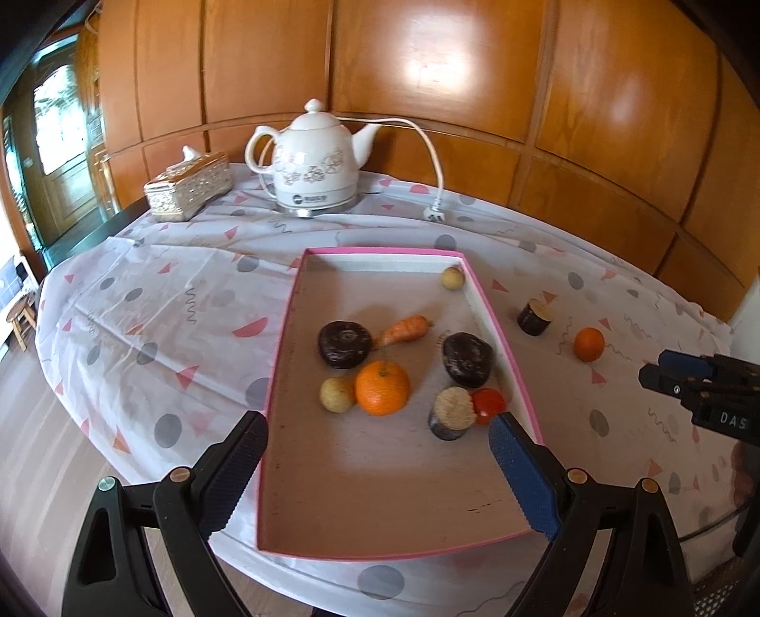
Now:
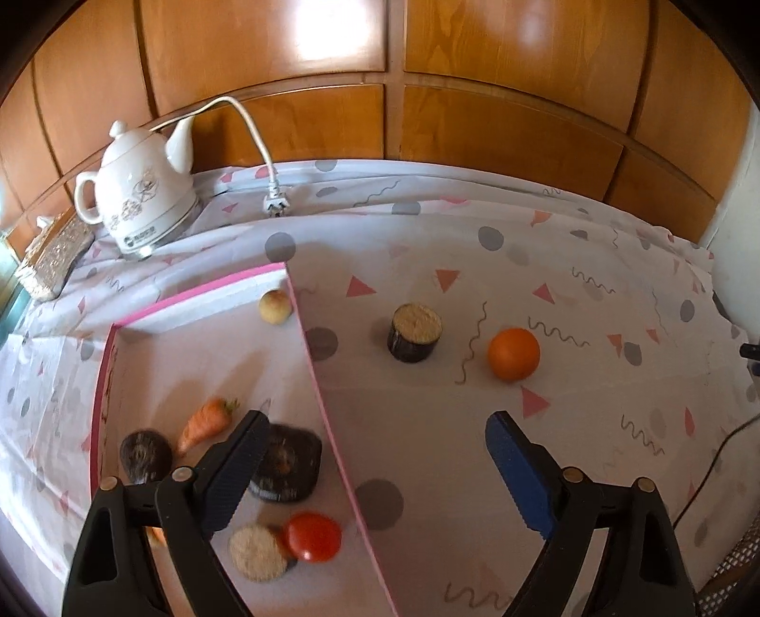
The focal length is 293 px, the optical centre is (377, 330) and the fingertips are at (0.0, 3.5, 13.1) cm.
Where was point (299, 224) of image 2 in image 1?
[457, 234]
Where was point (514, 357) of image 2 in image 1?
[591, 343]
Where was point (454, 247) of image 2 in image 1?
[553, 281]
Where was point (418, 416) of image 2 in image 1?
[537, 363]
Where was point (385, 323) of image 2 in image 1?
[516, 310]
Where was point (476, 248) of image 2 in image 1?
[566, 285]
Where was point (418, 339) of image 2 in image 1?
[542, 317]
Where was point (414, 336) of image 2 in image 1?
[540, 315]
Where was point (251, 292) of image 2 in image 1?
[430, 265]
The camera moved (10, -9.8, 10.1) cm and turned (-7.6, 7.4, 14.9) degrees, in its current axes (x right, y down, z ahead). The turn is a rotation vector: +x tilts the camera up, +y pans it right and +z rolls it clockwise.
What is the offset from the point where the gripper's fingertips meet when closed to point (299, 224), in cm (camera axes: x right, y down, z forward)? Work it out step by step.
Match in image 1: (457, 234)
Lens distortion: too large to triangulate
Depth: about 26.7 cm
Right of the camera: about -7.7 cm
Down from the camera: about -10.5 cm
Offset = (right, down, depth) - fingertips = (-7.7, -10.5, 26.7) - (0.0, 3.5, 13.1) = (-7.7, -14.0, 13.6) cm
Would the fingertips close on that exact spot? no
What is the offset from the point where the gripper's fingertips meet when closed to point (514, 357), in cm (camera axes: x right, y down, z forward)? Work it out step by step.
Match in image 1: (591, 343)
Lens distortion: too large to triangulate
Depth: about 18.4 cm
Right of the camera: about 9.3 cm
Down from the camera: about 1.8 cm
Offset = (right, down, depth) - fingertips = (9.3, 1.8, 18.4) - (0.0, 3.5, 13.1) = (9.3, -1.7, 5.3) cm
Would the fingertips close on that exact spot? no
